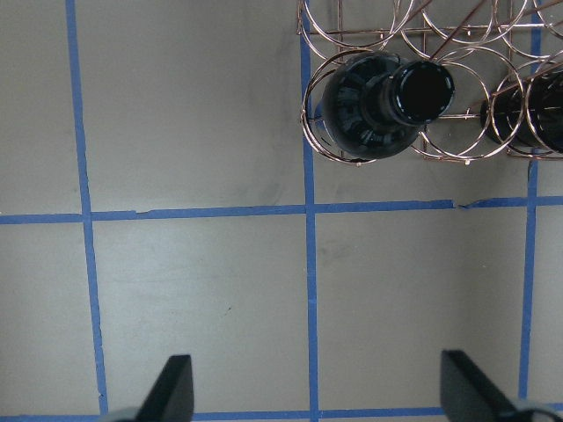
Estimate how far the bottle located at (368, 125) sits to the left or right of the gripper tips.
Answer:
right by 40 mm
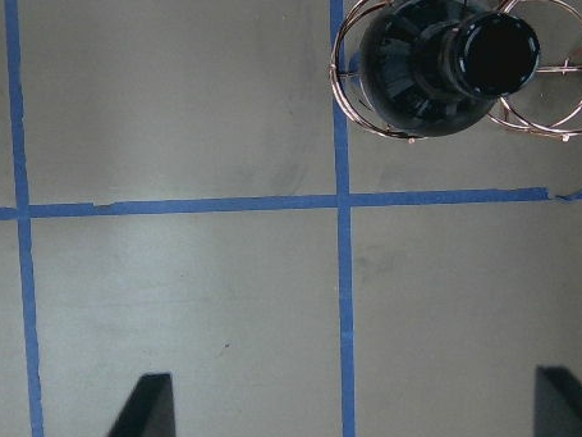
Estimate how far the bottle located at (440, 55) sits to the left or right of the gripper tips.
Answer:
right by 34 mm
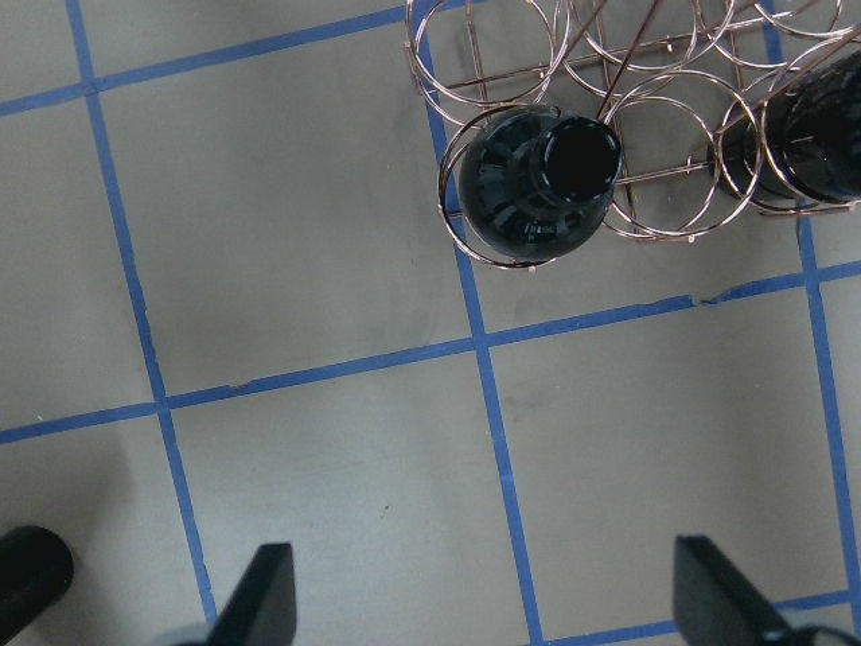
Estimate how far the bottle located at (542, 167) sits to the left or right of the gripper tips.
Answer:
right by 21 mm
